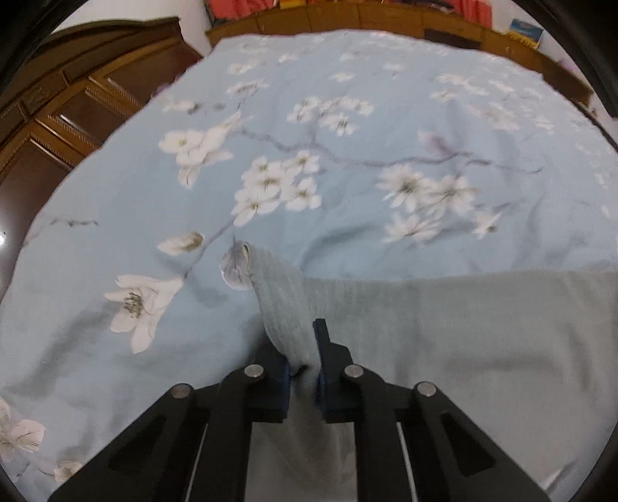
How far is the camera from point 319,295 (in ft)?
0.490

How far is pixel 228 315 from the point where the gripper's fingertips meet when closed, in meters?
0.052

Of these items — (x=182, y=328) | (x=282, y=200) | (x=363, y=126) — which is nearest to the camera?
(x=182, y=328)

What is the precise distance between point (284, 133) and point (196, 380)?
26.5 centimetres

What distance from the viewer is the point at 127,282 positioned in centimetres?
16.7

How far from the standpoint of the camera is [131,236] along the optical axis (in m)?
0.188

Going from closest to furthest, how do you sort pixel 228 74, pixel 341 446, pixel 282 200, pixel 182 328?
pixel 341 446
pixel 182 328
pixel 282 200
pixel 228 74

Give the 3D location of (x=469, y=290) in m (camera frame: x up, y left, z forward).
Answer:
(-0.019, -0.120, 0.135)

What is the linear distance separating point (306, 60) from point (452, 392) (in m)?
0.671

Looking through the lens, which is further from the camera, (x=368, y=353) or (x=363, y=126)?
(x=363, y=126)

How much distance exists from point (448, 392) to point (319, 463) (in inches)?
3.48

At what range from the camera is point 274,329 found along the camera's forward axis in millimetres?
95

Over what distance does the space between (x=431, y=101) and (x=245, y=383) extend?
0.416 metres

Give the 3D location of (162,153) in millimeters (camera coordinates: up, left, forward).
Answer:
(145, 179, 248)

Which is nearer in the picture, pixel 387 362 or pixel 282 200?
pixel 387 362

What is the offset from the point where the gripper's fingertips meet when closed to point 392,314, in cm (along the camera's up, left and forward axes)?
(0.2, -6.1, 1.1)

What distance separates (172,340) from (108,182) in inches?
8.61

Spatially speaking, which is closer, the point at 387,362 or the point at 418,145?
the point at 387,362

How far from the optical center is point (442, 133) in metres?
0.217

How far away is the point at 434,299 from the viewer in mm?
139

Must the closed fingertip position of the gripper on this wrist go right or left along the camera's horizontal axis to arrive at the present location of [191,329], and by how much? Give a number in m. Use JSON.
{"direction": "left", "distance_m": 0.075}

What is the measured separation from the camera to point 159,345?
146mm

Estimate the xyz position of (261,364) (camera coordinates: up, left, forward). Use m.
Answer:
(-0.040, 0.015, 0.087)

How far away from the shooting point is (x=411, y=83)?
305 millimetres

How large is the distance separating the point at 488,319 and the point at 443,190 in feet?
0.389

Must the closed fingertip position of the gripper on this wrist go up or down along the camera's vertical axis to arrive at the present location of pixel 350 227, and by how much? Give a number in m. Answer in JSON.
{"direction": "up", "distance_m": 0.062}

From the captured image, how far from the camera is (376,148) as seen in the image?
21.6 centimetres
